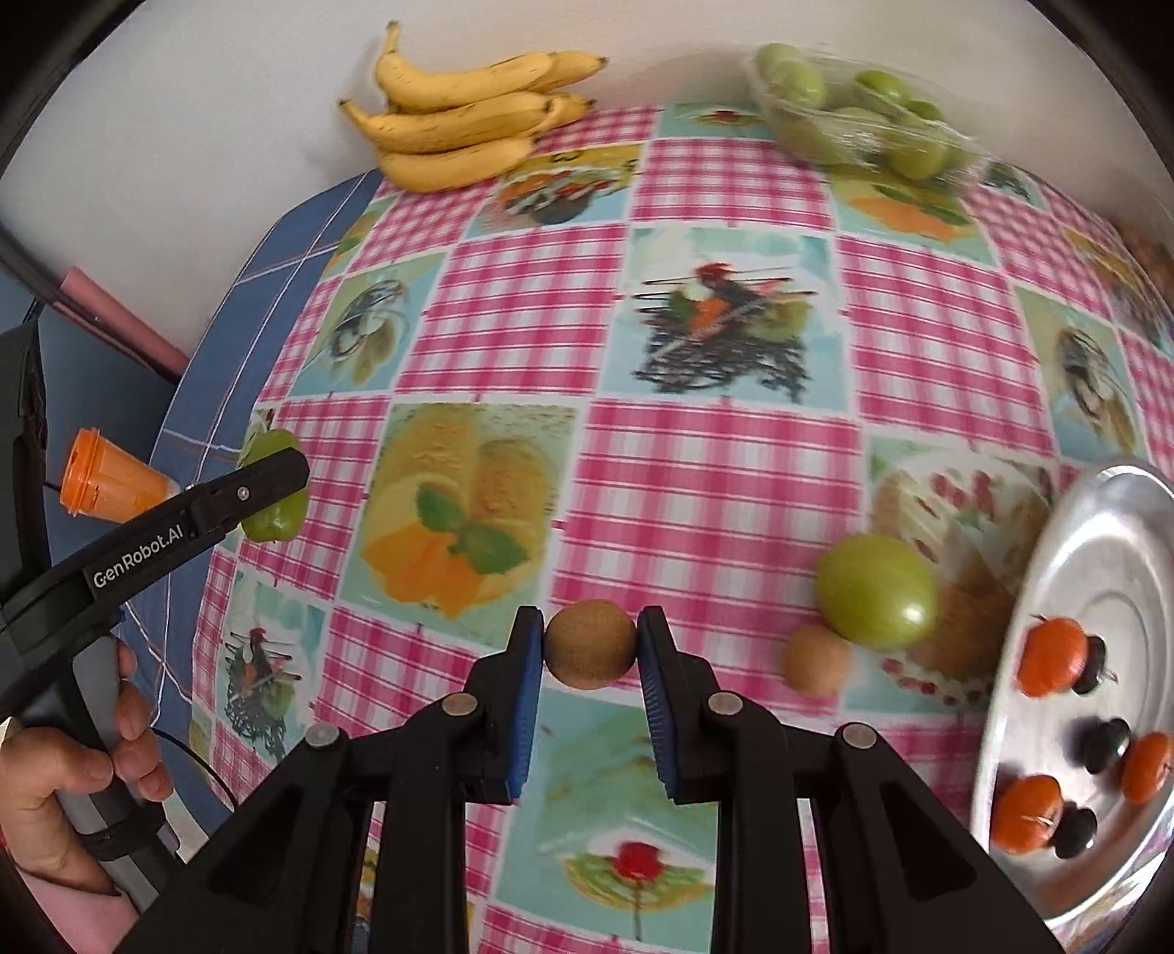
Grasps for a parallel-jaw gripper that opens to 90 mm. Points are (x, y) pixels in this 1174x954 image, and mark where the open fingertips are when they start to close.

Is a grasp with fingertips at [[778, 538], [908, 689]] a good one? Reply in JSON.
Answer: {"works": true}

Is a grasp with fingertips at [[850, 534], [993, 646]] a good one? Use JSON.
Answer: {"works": false, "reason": "finger_hits_object"}

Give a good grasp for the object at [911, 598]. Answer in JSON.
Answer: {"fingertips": [[774, 589], [925, 656]]}

